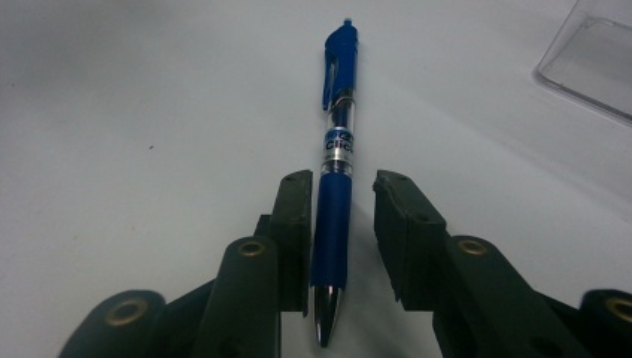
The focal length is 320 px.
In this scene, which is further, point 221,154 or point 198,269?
point 221,154

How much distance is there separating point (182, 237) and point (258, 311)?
0.074 metres

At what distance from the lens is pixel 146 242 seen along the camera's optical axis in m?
0.114

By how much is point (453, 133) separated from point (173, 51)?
144mm

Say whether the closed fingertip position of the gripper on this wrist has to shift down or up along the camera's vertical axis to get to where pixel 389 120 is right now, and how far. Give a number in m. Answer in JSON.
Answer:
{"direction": "up", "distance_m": 0.033}

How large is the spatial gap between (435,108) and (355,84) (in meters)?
0.035

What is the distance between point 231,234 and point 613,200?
131 millimetres

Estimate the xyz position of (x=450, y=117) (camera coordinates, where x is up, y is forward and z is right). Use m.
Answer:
(0.026, 0.133, 0.056)

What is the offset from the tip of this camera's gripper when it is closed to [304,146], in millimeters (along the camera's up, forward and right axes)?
(21, 18, -13)

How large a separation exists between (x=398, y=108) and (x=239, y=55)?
0.276 ft

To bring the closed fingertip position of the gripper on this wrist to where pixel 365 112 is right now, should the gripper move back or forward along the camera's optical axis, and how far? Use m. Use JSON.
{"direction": "forward", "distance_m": 0.025}

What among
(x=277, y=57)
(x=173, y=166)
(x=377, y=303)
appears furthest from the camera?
(x=277, y=57)

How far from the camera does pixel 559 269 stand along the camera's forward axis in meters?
0.099

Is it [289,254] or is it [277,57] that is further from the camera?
[277,57]

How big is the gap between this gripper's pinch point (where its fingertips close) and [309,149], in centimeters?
2.9

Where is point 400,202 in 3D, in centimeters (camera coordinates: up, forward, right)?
(-0.5, 7.8, 2.1)

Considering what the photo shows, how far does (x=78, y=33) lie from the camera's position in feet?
0.597

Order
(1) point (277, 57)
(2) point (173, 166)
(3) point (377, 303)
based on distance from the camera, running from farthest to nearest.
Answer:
1. (1) point (277, 57)
2. (2) point (173, 166)
3. (3) point (377, 303)

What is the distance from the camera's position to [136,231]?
116mm

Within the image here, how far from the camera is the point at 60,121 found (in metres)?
0.148

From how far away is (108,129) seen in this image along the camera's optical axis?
14.3 cm

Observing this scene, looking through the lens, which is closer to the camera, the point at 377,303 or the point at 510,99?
the point at 377,303

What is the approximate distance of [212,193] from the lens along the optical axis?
0.122 m

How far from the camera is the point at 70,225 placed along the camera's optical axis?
119mm

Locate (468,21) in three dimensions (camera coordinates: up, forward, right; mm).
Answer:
(80, 163, 78)

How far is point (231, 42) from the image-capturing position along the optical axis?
0.168 metres

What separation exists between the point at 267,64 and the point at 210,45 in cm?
3.6
